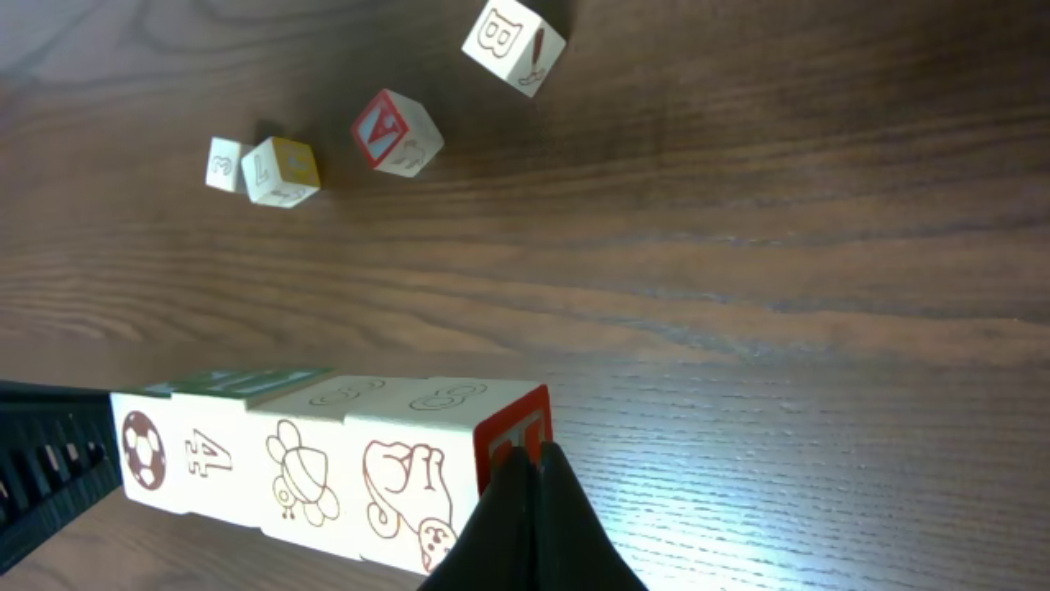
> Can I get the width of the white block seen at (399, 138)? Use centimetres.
I'd put it at 4.0 centimetres.
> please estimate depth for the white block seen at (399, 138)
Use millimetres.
Estimated at 263 millimetres.
